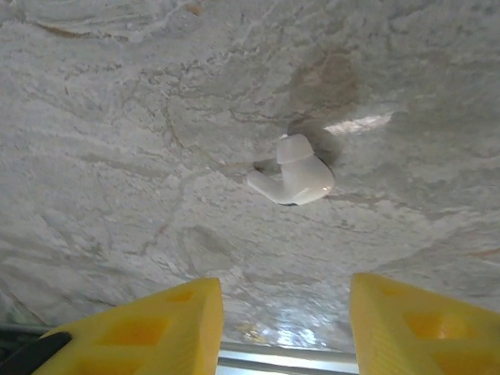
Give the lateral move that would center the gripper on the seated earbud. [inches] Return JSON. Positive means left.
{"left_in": -0.3}
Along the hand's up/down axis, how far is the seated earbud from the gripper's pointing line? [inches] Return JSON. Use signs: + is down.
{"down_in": -0.6}
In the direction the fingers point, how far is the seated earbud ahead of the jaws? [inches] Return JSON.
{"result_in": 1.2}
